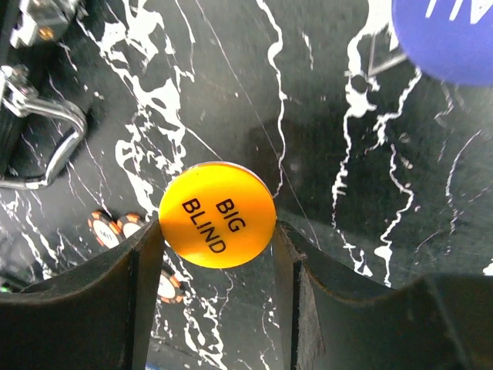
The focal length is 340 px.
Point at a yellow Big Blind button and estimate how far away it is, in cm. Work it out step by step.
Position in the image: (217, 210)
Endpoints: (159, 215), (276, 215)
Size in pixels = 276 - 159 = 117 px
Actual size ≈ 4.7 cm
Distance = focal length * actual size / size in pixels = 340 * 4.7 / 117 = 13.7 cm
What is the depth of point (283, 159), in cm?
14.8
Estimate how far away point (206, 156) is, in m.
0.17
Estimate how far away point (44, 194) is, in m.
0.28
